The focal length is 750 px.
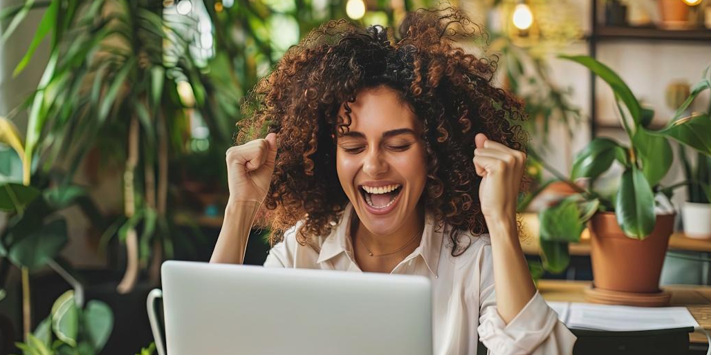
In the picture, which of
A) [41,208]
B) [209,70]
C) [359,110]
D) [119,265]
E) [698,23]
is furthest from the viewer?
[698,23]

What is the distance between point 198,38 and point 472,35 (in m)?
1.53

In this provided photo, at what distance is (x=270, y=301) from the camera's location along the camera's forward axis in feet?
3.08

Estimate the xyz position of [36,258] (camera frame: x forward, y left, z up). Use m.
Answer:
(2.31, 0.99, -0.25)

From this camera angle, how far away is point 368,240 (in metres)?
1.59

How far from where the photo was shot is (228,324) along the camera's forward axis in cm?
97

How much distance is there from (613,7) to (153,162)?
3669 millimetres

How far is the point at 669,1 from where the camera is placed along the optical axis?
16.5 ft

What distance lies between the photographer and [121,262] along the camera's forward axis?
3826 millimetres

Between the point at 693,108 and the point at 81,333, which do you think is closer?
the point at 81,333

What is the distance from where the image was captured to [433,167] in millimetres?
1461

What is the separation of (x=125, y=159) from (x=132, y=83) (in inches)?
13.2

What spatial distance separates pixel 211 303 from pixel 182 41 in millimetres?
1754

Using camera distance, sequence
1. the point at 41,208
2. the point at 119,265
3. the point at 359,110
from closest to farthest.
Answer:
the point at 359,110 → the point at 41,208 → the point at 119,265

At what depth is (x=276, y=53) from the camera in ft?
10.4

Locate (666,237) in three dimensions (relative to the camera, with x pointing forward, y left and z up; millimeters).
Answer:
(1964, -813, -156)

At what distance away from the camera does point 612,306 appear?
77.1 inches

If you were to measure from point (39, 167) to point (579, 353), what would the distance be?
2.35 metres

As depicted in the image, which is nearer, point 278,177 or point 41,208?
point 278,177

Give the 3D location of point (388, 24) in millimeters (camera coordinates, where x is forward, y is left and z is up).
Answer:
(3162, -138, 646)

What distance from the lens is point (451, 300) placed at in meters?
1.44

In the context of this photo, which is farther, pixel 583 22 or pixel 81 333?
pixel 583 22

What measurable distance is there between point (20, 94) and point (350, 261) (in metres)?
2.10
